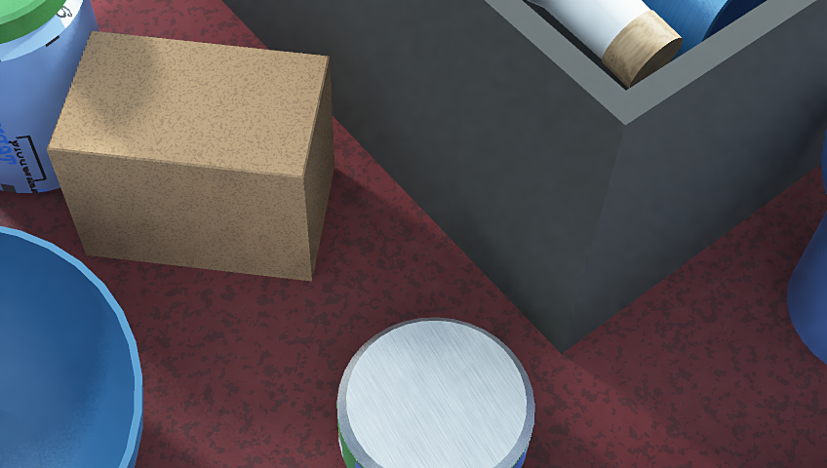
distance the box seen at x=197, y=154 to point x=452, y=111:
112 mm
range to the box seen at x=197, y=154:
505 mm
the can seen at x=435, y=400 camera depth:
498 mm
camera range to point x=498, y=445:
488 mm
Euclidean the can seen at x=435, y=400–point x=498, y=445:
33 mm
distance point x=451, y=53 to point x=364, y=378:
143 mm
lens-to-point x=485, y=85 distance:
477 mm
